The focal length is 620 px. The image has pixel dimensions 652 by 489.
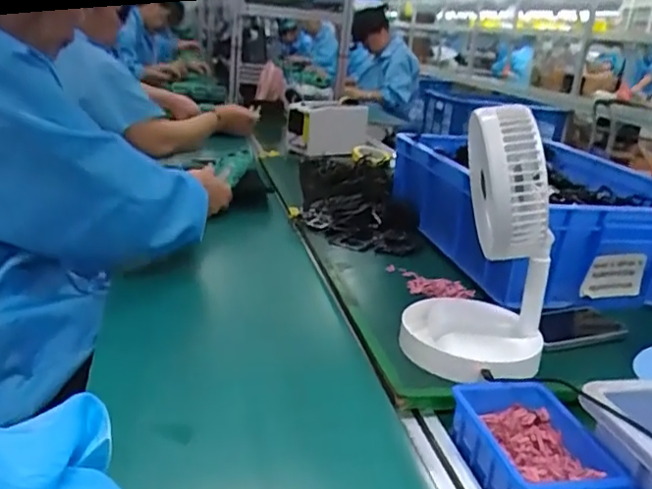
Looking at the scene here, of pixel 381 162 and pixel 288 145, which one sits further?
pixel 288 145

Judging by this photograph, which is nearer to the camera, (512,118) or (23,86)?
(512,118)

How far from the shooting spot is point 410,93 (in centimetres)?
261.7

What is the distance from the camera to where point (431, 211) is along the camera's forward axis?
1.033 metres

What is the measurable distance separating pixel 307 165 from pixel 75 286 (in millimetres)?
656

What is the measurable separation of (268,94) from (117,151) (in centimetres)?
117.6

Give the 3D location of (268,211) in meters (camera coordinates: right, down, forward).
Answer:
(-0.107, -0.061, 1.163)

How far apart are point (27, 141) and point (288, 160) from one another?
3.462ft

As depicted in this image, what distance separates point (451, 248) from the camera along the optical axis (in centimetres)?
96.0

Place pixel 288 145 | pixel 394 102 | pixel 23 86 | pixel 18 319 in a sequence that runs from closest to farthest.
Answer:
pixel 23 86
pixel 18 319
pixel 288 145
pixel 394 102

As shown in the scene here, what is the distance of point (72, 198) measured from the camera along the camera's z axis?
745 millimetres

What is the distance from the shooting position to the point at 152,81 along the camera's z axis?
166.6 centimetres

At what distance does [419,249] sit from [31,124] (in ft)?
1.957

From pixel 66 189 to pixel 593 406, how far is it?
23.68 inches

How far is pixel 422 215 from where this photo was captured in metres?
1.059

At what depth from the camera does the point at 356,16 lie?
1.681 meters

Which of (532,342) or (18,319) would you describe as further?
(18,319)

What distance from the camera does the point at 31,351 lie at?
79.9 cm

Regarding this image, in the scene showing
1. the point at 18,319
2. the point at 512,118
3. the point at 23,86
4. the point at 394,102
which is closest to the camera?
the point at 512,118

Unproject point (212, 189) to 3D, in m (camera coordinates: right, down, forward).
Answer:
(-0.201, -0.098, 1.107)

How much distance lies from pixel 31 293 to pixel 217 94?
1258 millimetres

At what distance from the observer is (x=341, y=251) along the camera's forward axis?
1038 millimetres

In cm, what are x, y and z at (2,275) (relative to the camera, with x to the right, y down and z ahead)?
(-38.6, 3.7, 74.5)
